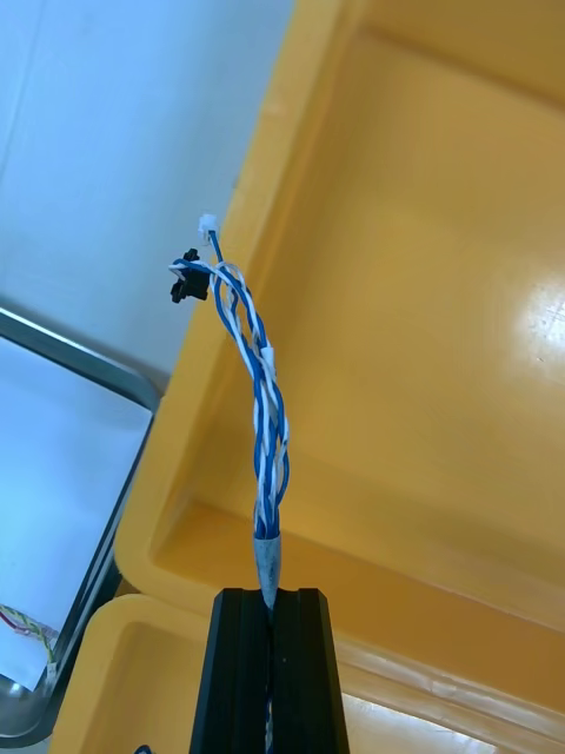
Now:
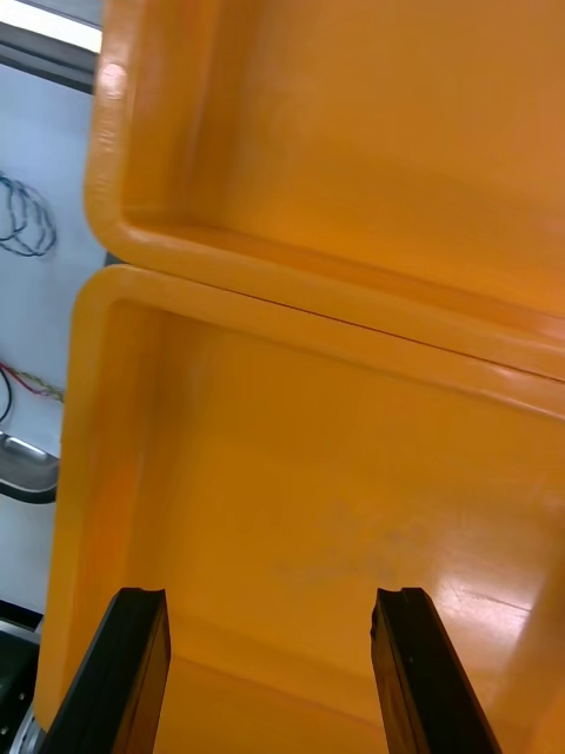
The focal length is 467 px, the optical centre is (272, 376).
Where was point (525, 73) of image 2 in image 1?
[482, 432]
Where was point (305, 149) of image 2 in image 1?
[302, 461]
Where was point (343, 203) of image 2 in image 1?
[330, 506]
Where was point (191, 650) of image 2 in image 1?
out of view
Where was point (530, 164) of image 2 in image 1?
[483, 495]
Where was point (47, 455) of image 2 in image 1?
[23, 689]
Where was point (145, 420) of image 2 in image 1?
[129, 664]
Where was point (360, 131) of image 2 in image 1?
[350, 454]
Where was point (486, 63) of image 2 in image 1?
[453, 420]
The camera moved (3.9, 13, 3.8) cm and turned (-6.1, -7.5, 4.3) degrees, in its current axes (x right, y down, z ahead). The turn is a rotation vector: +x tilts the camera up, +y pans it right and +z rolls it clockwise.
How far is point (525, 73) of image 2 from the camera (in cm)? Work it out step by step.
Match in image 1: (482, 432)
Lens distortion: small
Without the rotation = (482, 432) rotated by (6.1, 7.5, -4.3) degrees = (561, 365)
Disparity in y = 365 - 73 = 292 px
Pixels from centre = 365 - 376 = -11 px
Depth = (focal length * move down - pixels from centre * move ahead) / disparity = (467 * 13 - (-11) * 3.8) / 292 = (6071 - (-41.8)) / 292 = 6112.8 / 292 = 20.9 cm
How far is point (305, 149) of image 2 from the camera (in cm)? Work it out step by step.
Match in image 1: (302, 461)
Lens distortion: small
Without the rotation = (302, 461) rotated by (6.1, 7.5, -4.3) degrees = (368, 407)
Disparity in y = 407 - 149 = 258 px
Pixels from centre = 407 - 376 = 31 px
Depth = (focal length * move down - pixels from centre * move ahead) / disparity = (467 * 13 - 31 * 3.8) / 258 = (6071 - 117.8) / 258 = 5953.2 / 258 = 23.1 cm
